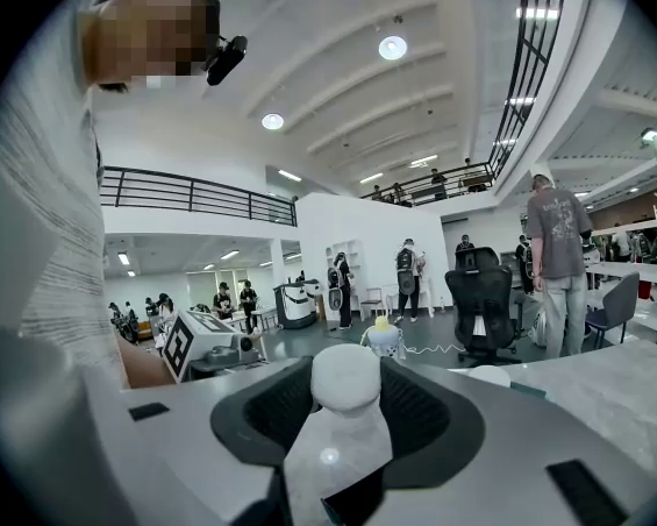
Tell me which of the point at (288,251) and the round white cap at (347,376) is more distant from the lens.
Answer:
the point at (288,251)
Estimate the extra distance from the camera to the point at (358,168) compared with the point at (278,272). In feet, please. Write numbers in words.
Answer:
five feet
Distance between the round white cap at (347,376) and the point at (358,168) please
In feet, please. Write numbers in words.
Answer:
twenty-three feet
